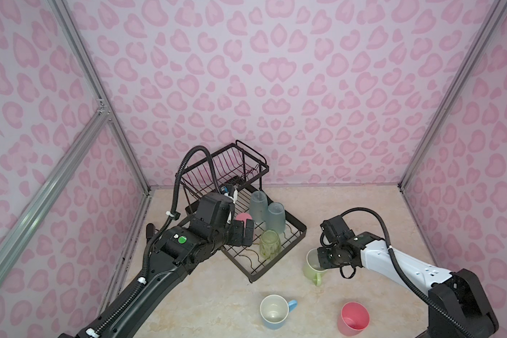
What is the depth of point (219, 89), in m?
0.929
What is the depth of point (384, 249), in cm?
59.8
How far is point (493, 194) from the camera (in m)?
0.805
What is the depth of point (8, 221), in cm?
61.2
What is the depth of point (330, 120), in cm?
102.1
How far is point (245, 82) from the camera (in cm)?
91.6
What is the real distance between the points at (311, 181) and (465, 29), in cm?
71.1
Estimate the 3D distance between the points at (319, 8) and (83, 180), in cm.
87.8
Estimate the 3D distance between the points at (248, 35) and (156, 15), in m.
0.264
